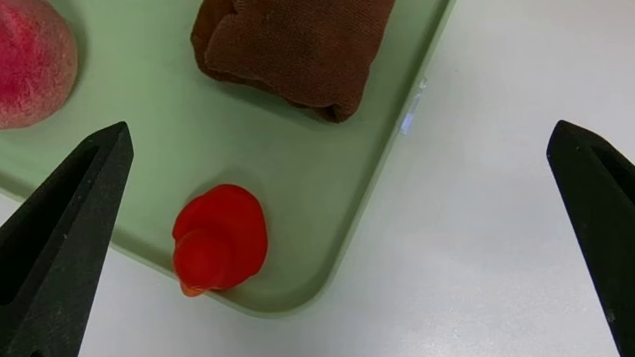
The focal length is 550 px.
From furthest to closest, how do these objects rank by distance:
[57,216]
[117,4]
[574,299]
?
[117,4], [574,299], [57,216]

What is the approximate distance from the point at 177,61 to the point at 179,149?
47 millimetres

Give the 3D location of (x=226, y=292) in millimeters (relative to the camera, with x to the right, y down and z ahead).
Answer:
(-46, 57, 275)

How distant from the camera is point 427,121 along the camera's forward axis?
27.2 centimetres

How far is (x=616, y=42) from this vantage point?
0.877ft

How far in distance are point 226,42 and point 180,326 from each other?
0.480 feet

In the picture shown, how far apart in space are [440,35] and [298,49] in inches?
3.35

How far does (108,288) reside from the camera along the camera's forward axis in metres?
0.282

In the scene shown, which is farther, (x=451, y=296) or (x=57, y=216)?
(x=451, y=296)

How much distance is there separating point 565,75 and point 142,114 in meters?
0.214

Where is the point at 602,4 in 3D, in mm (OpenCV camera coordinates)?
(139, -85, 268)

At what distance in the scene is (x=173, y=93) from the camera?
0.920 ft

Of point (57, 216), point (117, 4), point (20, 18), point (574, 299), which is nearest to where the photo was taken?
point (57, 216)

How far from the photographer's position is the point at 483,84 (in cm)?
27.1

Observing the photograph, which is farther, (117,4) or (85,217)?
(117,4)

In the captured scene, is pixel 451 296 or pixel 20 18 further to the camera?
pixel 451 296

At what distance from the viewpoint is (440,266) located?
0.884ft

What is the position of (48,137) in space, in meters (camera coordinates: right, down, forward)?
(-0.145, -0.022, 0.285)

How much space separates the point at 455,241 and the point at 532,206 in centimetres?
4.0

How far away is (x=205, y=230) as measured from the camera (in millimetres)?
248

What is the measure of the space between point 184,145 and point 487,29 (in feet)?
0.536

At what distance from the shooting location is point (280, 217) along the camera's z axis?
27.4 centimetres

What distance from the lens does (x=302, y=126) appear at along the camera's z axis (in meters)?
0.275
